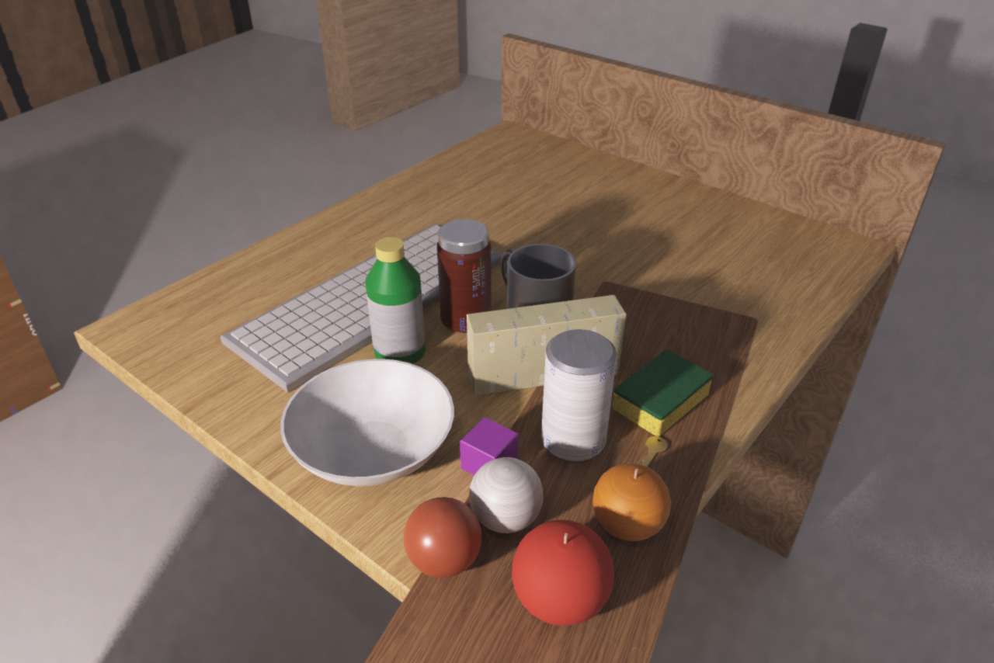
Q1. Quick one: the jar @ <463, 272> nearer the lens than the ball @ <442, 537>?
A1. No

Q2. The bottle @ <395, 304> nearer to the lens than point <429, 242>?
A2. Yes

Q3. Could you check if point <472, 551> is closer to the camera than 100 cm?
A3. Yes

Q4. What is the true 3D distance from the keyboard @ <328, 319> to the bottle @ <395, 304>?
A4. Close to 14.0 cm.

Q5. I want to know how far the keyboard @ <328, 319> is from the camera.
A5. Looks like 93.5 cm.

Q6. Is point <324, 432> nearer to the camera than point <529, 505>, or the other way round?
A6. Point <529, 505> is closest.

